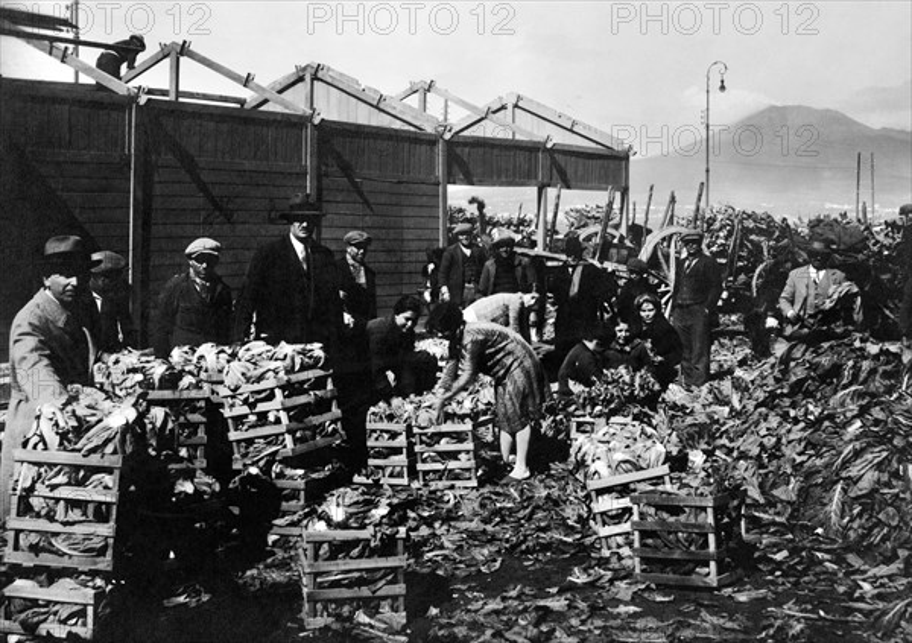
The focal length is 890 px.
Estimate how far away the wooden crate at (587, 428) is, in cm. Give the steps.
Edge pixels: (570, 426), (606, 424)
Actual size ≈ 34.4 cm
Apparent size = √((606 - 570)² + (426 - 424)²) = 36 px
Distance = focal length · actual size / apparent size = 890 · 34.4 / 36 = 850.4 cm
